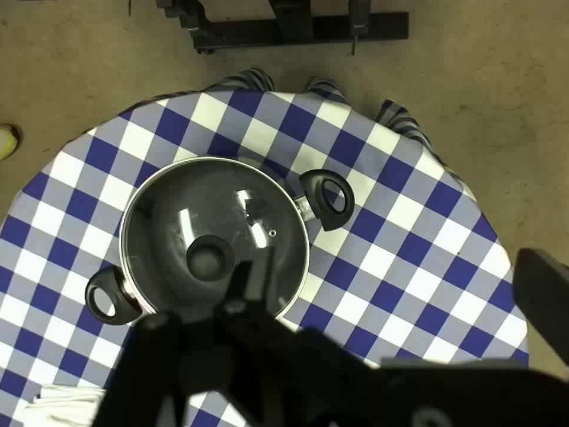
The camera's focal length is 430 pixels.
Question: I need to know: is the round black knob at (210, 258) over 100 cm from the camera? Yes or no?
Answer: No

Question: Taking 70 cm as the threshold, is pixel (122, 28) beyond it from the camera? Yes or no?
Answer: Yes

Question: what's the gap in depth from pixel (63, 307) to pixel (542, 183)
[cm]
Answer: Pixel (542, 183) is farther by 62.3 cm.

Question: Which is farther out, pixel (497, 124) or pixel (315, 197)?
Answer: It would be pixel (497, 124).

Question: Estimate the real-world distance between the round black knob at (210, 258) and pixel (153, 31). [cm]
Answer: Around 108.4 cm.

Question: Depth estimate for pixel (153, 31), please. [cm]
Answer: Close to 135.6 cm.

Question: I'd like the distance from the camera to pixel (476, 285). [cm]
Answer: Close to 65.3 cm.

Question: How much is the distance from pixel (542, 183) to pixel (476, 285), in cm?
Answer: Somewhere around 90.3 cm.

